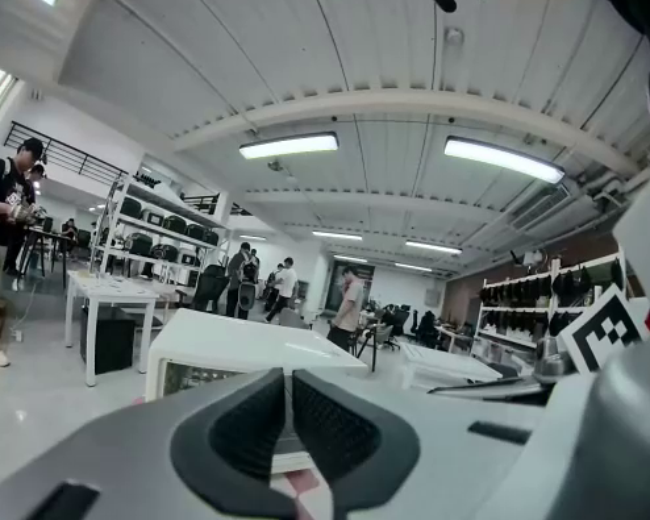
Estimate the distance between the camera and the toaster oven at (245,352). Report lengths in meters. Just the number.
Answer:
0.31
